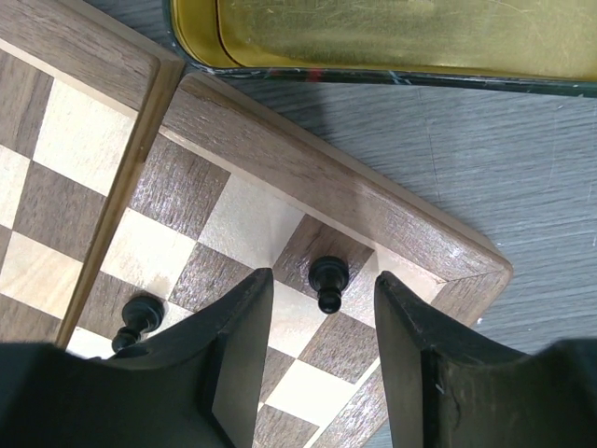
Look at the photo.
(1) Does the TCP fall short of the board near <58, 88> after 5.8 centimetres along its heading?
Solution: nope
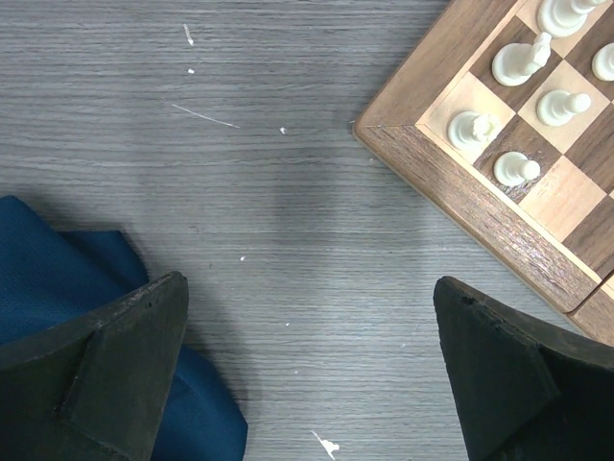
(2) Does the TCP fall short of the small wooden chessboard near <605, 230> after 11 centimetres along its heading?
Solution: nope
